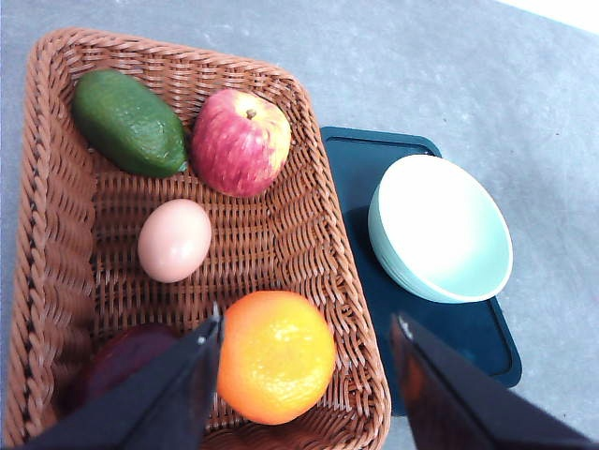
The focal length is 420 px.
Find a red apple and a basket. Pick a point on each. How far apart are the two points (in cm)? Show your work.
Red apple: pixel (241, 133), depth ~ 28.7 cm
Basket: pixel (84, 290), depth ~ 26.0 cm
Difference in the image plane ~ 13.6 cm
Depth difference = 28.7 - 26.0 = 2.7 cm
Total distance = sqrt(difference in the image plane**2 + depth difference**2) = sqrt(13.6**2 + 2.7**2) = 13.9 cm
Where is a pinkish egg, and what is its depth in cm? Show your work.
Position in the image: (173, 243)
Edges: (144, 270), (204, 211)
Size in the image = sqrt((204 - 144)**2 + (270 - 211)**2) = 84 px
Real size ~ 5.4 cm
Distance from the camera = focal length * real size / size in the image = 420 * 5.4 / 84 = 27.0 cm
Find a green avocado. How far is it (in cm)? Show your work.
Position in the image: (124, 119)
Edges: (107, 156), (154, 95)
Size in the image = sqrt((154 - 107)**2 + (156 - 95)**2) = 77 px
Real size ~ 5.4 cm
Distance from the camera = focal length * real size / size in the image = 420 * 5.4 / 77 = 29.5 cm
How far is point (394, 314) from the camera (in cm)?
37.4
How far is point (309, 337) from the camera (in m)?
0.253
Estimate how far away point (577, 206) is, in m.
0.577
